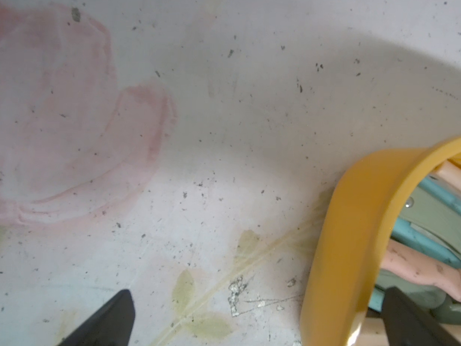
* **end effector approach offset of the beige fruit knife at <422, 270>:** 4 cm.
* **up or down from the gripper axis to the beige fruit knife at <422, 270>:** Down.
